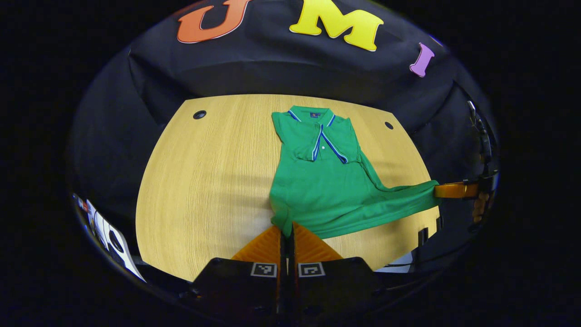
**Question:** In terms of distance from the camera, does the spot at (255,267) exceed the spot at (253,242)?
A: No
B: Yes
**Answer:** A

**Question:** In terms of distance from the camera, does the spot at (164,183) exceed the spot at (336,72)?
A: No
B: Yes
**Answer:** A

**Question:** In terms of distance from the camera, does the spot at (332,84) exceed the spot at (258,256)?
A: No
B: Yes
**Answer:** B

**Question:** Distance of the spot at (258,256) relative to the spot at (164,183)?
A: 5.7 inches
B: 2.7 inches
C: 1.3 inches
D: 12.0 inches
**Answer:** D

